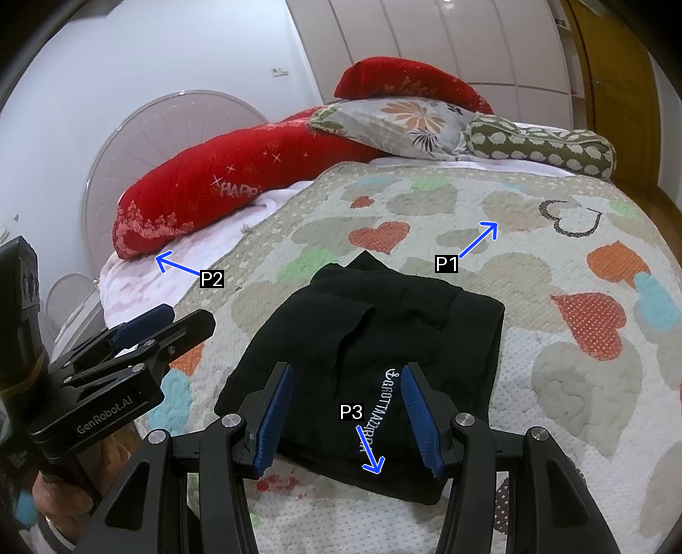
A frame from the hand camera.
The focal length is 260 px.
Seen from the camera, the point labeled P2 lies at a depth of 26.9 in.
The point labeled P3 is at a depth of 5.5 in.
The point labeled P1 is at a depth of 12.5 in.
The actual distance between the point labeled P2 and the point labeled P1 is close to 35.1 in.
